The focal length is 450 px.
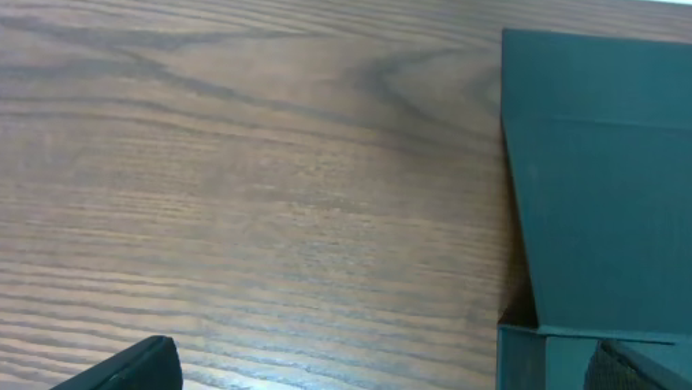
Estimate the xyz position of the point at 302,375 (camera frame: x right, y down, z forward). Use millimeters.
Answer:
(-30, 129, 318)

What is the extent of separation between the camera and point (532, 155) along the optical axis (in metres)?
0.326

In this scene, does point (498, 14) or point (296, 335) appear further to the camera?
point (498, 14)

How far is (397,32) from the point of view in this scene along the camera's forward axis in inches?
14.72

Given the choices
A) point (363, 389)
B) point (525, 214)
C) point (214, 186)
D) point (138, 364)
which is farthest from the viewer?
point (214, 186)

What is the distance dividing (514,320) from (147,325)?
0.884ft

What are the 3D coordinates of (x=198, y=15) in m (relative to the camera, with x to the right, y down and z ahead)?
(-0.123, -0.150, 0.385)

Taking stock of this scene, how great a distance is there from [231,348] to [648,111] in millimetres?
379

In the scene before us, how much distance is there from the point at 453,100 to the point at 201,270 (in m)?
0.236

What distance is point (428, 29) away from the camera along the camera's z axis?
0.373 meters

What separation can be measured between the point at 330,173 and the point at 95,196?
181 mm

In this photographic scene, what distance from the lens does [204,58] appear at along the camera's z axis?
37.6 cm

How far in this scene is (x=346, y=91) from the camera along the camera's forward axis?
14.33 inches

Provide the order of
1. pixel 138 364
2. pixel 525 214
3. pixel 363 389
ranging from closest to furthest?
pixel 138 364, pixel 525 214, pixel 363 389

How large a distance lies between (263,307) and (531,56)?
29.5cm

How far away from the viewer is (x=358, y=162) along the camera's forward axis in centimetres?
35.0

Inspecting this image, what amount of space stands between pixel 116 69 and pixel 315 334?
26.7 cm

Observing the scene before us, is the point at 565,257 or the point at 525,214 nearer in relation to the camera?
the point at 565,257

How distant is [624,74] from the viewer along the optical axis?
14.04 inches

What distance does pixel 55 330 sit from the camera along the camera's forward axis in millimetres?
333

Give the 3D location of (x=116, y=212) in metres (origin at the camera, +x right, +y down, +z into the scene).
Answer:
(-0.173, 0.014, 0.350)

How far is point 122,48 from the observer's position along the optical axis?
380mm

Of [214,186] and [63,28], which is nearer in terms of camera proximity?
[214,186]
